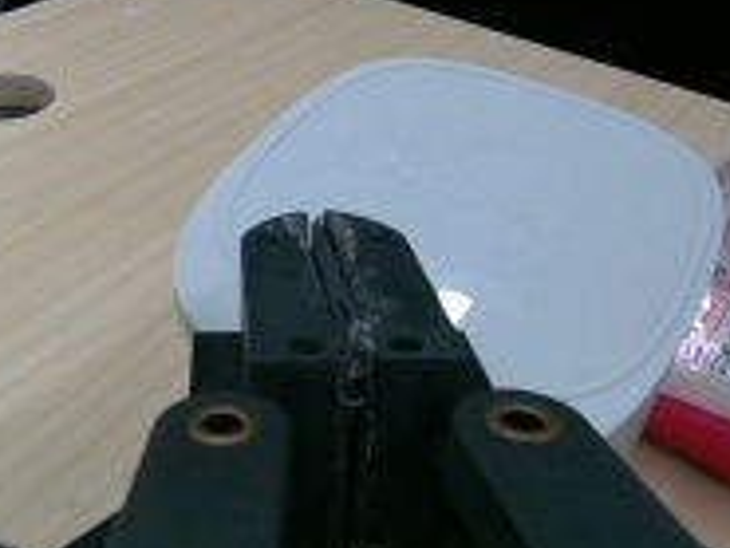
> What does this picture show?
A dark gripper with closed jaws is held over a table, in front of a pale rounded plastic lid, with something pink and red at the right edge.
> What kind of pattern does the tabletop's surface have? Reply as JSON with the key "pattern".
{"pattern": "wood grain"}
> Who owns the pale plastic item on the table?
Can't tell from the photo.
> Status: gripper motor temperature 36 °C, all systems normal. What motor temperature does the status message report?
The reported motor temperature is 36 °C.
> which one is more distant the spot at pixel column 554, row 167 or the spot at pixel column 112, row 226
the spot at pixel column 112, row 226
